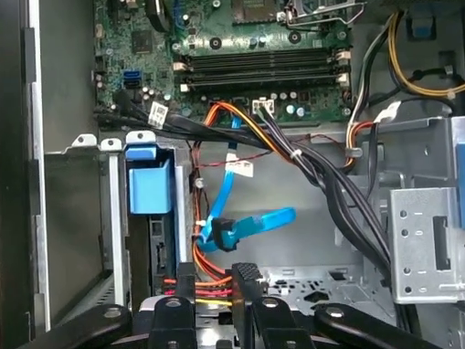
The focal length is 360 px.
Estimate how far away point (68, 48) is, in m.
0.305
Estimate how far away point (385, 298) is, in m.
0.288
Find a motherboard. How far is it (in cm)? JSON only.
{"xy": [218, 8], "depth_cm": 35.1}
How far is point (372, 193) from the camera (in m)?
0.281
